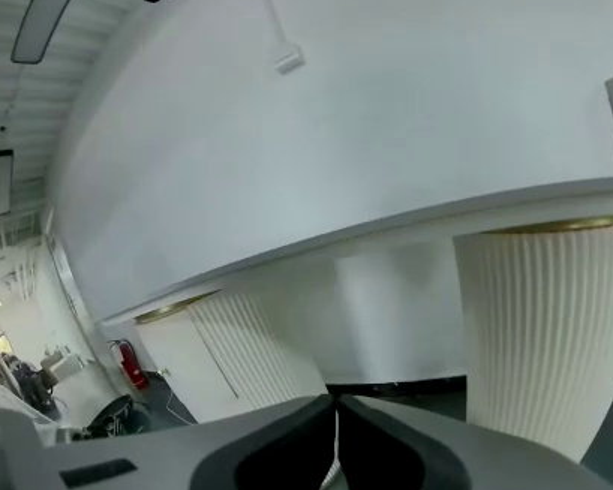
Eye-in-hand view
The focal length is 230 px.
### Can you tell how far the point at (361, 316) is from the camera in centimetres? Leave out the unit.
76.2

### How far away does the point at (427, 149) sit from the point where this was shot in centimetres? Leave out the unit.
59.0

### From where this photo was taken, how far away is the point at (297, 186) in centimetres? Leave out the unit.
77.5

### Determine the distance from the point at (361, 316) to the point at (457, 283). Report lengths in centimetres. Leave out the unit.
34.8

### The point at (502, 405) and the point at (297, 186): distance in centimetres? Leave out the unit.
78.2

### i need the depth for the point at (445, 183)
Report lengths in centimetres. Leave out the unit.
58.7

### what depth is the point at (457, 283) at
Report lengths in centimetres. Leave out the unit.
61.0

